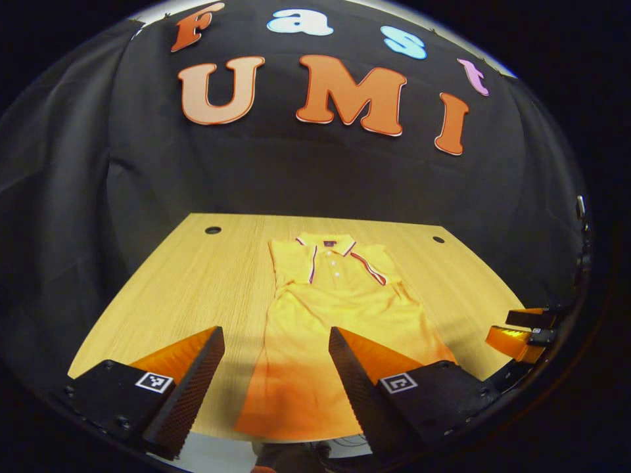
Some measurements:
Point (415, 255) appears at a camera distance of 64.8 cm.
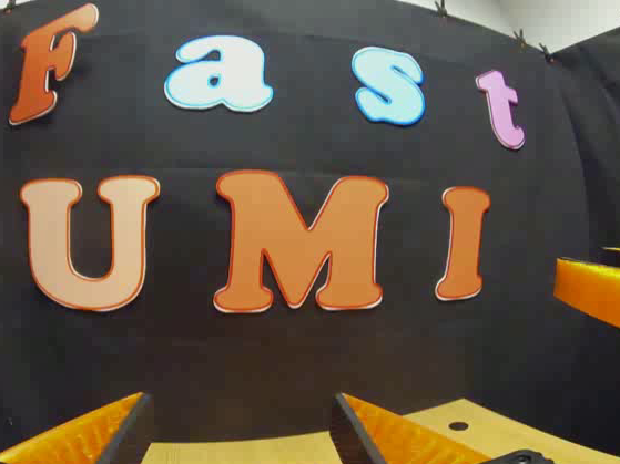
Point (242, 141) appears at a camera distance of 71.3 cm.
